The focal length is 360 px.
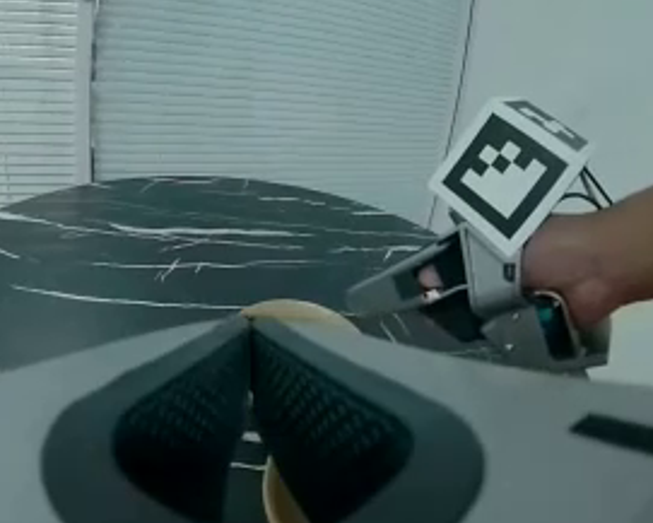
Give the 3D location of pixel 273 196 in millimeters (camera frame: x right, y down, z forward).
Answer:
(-100, -122, 690)

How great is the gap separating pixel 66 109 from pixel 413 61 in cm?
90.9

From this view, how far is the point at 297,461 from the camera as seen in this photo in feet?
0.329

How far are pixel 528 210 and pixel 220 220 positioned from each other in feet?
1.518

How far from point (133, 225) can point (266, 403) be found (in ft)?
1.549

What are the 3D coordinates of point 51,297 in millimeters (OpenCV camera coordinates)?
(-282, 58, 329)

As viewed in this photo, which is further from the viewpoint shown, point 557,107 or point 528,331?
point 557,107

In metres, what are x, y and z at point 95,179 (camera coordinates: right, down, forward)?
(-0.490, -0.150, 0.663)

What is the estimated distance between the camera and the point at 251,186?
2.360 ft

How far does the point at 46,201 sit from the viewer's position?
19.02 inches

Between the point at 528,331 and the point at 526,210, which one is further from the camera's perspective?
the point at 528,331

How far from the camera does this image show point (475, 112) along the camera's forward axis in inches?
42.14

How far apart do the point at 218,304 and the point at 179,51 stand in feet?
1.788

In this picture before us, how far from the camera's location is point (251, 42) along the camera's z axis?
2.218ft

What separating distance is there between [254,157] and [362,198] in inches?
15.03

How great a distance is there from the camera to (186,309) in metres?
0.378

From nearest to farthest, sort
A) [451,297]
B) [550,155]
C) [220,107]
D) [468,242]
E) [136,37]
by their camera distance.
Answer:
[550,155] → [468,242] → [451,297] → [136,37] → [220,107]

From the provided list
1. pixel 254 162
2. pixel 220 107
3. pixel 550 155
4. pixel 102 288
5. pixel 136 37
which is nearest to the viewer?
pixel 550 155

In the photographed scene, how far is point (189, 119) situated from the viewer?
70.0cm

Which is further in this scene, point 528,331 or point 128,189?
point 128,189

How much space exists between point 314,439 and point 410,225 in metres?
0.620

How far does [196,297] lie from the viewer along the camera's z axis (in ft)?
1.301

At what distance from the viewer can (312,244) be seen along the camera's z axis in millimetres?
554
